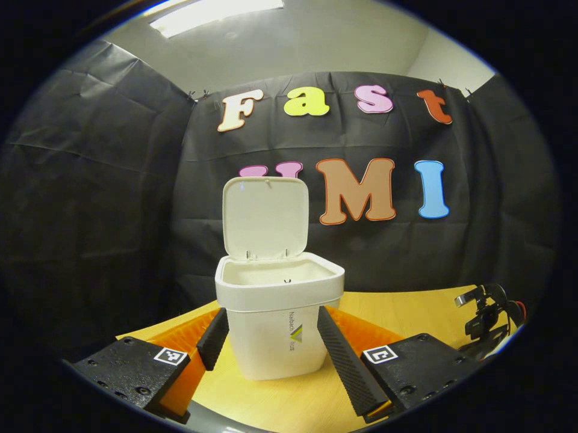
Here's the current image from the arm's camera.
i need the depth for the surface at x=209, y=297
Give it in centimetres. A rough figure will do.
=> Around 94 cm
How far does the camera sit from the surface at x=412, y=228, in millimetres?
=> Around 691 mm
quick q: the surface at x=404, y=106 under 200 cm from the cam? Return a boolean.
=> True
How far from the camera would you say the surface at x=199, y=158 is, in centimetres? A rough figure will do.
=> Around 91 cm
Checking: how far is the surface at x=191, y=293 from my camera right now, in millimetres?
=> Around 949 mm
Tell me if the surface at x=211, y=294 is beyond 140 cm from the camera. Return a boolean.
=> False
